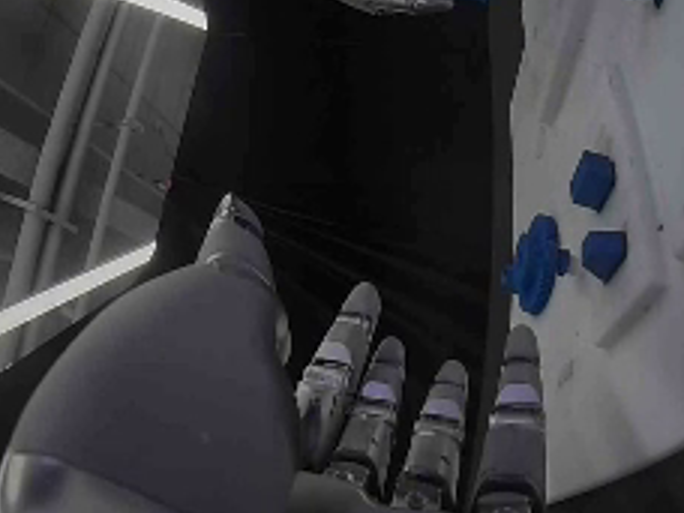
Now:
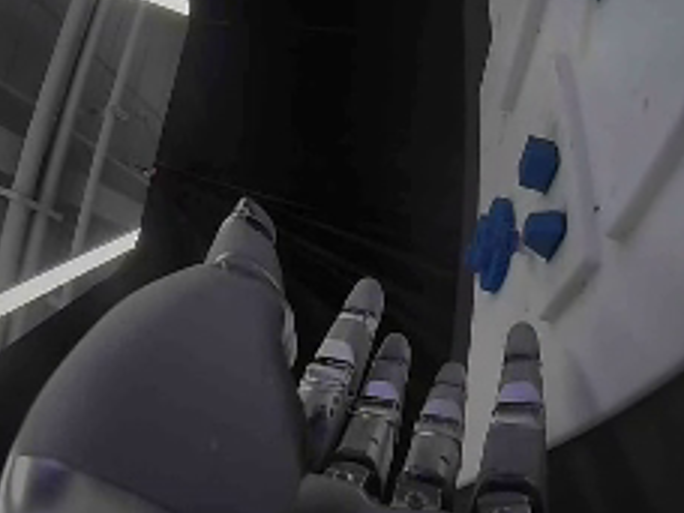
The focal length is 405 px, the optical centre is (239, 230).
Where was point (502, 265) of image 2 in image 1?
[547, 286]
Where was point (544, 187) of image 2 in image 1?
[599, 205]
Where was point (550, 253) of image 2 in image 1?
[609, 275]
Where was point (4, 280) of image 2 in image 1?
[18, 291]
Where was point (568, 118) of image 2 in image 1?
[625, 132]
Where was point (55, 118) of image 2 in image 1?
[72, 130]
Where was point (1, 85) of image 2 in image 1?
[17, 96]
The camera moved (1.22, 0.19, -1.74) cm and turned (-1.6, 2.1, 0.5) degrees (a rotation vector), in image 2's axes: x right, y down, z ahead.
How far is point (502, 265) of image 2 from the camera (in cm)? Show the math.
In image 1: (547, 286)
Lens distortion: too large to triangulate
Depth ~ 25.0 cm
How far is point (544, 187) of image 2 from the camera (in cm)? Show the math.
In image 1: (599, 205)
Lens distortion: too large to triangulate
Depth ~ 17.9 cm
